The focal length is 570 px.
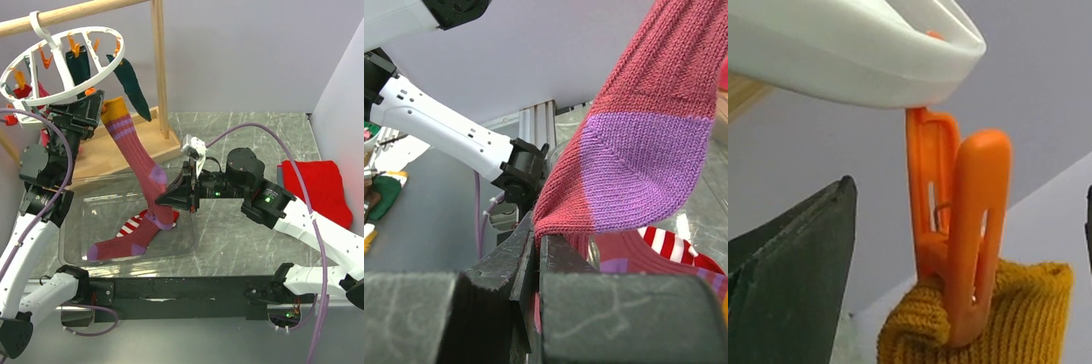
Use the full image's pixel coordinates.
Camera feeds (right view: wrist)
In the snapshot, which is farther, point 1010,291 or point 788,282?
point 1010,291

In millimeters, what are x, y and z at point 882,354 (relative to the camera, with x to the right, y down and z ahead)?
(-6, 39, 135)

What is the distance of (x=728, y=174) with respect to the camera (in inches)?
28.99

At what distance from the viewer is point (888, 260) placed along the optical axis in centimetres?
102.3

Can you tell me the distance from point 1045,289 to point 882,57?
6.9cm

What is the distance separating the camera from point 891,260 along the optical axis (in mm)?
1027

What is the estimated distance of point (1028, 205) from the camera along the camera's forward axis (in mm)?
1011

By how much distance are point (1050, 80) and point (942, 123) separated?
699 mm

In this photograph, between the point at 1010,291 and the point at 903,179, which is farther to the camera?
the point at 903,179

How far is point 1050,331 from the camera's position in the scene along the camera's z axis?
0.140 meters

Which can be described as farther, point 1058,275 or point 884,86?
point 1058,275

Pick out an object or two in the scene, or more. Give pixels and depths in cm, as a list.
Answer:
- orange clip (959,211): 12.9 cm

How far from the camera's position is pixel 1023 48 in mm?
733

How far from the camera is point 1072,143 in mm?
945

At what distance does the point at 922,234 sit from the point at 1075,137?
2.767 ft

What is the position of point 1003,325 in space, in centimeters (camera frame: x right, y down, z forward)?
(2.2, 3.4, 13.6)

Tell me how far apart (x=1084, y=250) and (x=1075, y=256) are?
0.018m

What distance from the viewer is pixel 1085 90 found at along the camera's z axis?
0.844 m
